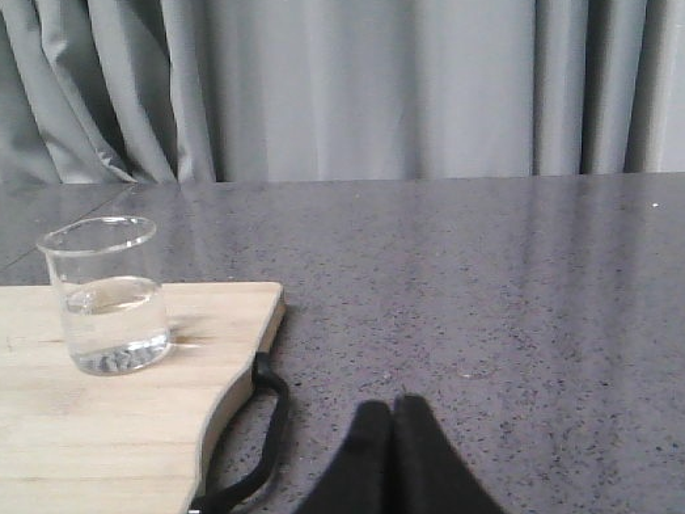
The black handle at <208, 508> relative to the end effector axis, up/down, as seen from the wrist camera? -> Down by 8.0cm
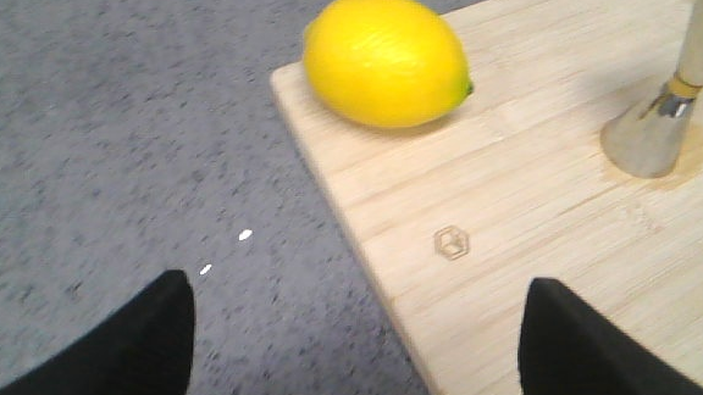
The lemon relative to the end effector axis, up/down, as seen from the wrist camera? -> Up by 0.9cm
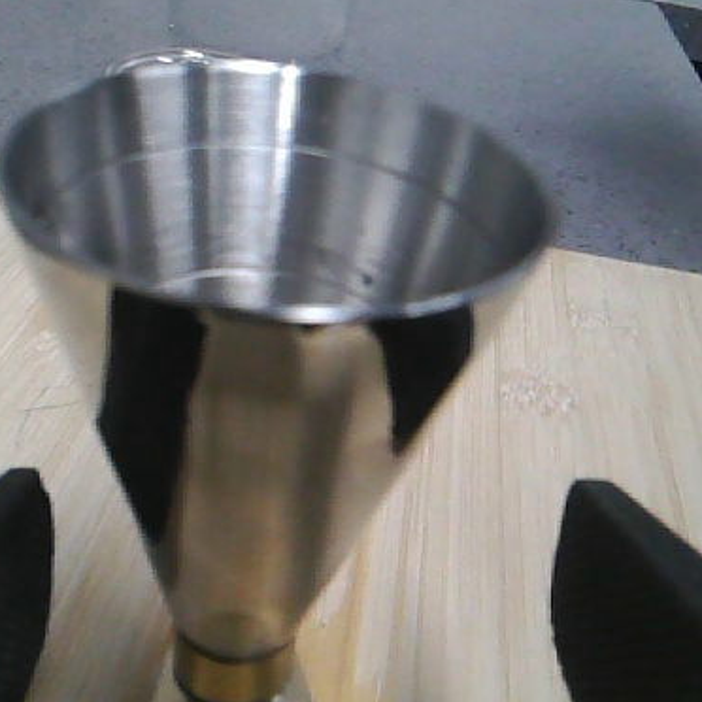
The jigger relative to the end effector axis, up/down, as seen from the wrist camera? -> Up by 3.7cm
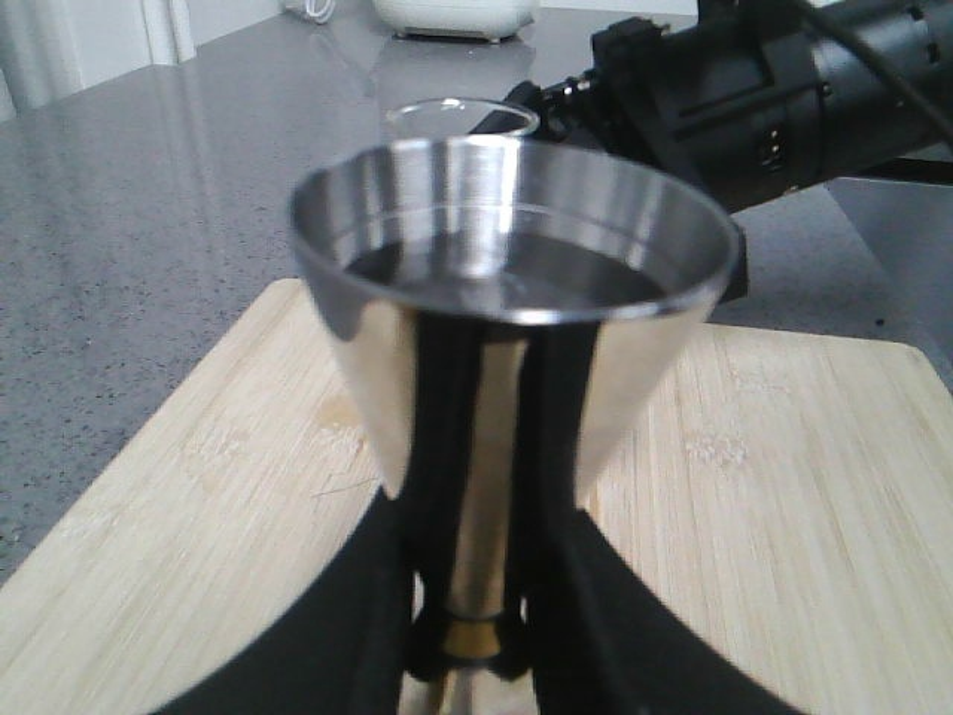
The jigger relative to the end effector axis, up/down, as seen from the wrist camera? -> Up by 4.1cm
